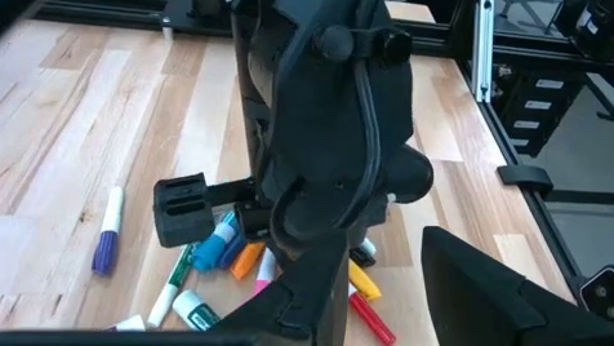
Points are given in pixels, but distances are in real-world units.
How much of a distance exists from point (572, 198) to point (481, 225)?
5.320 feet

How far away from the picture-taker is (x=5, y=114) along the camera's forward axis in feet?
1.49

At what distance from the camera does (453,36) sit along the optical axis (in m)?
0.61

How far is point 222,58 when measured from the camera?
56.6 centimetres

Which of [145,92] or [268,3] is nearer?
[268,3]

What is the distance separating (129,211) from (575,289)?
0.40 meters

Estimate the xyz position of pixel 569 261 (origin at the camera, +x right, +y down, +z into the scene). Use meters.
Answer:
(0.251, 0.085, 0.373)

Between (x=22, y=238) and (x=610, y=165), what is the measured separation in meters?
2.28

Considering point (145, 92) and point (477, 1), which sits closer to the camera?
point (145, 92)

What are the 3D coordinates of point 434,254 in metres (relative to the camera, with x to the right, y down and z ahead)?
(0.029, 0.019, 0.092)

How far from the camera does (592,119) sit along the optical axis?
2.15 m

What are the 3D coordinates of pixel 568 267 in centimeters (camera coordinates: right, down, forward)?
(24.6, 9.0, 36.8)

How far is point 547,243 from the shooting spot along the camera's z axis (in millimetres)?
386

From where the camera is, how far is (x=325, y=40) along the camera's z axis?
151 mm

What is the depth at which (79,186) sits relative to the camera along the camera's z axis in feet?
1.29

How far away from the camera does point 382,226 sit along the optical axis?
0.39 metres

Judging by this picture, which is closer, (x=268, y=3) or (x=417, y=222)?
(x=268, y=3)

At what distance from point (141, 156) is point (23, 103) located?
15.1cm

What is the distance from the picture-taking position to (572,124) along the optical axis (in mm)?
2095

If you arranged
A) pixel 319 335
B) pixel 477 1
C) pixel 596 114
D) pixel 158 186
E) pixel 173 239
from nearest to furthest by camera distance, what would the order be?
pixel 319 335 → pixel 173 239 → pixel 158 186 → pixel 477 1 → pixel 596 114

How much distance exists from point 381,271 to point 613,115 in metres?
2.54

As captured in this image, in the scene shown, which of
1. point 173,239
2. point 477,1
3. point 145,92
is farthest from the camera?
point 477,1
